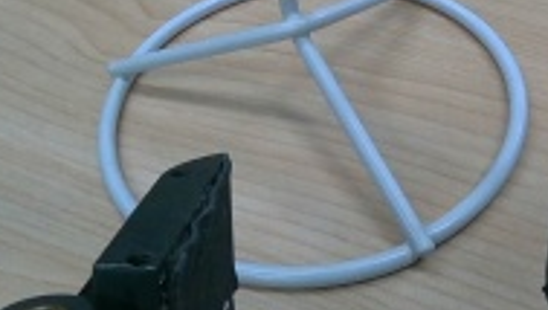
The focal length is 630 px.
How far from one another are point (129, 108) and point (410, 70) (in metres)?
0.10

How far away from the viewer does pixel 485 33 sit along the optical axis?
0.21 metres

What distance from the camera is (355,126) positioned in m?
0.18

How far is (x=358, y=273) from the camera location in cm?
16.1

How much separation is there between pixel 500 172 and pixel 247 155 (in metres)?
0.08

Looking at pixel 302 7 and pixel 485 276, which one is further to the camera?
pixel 302 7

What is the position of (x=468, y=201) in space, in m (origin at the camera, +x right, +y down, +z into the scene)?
(0.053, 0.013, 0.168)

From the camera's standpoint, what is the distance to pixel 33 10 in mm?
265

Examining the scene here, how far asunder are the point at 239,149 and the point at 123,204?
3.8cm

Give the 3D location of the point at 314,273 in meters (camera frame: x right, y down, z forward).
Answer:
(0.011, 0.031, 0.162)

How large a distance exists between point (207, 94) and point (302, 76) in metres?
0.03

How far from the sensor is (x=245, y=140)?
0.20m

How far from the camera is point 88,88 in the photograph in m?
0.23

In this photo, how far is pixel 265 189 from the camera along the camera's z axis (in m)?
0.19

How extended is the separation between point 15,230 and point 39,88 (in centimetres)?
6.2

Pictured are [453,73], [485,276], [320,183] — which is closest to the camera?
[485,276]

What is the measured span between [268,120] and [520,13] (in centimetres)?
10.2

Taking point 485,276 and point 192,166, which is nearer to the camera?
point 192,166

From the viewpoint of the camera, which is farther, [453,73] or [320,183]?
[453,73]

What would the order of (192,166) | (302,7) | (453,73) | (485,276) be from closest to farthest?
(192,166), (485,276), (453,73), (302,7)

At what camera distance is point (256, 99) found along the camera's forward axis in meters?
0.21

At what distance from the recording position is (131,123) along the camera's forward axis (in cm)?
21.4

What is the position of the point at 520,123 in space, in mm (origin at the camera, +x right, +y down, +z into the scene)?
(74, -10, 182)
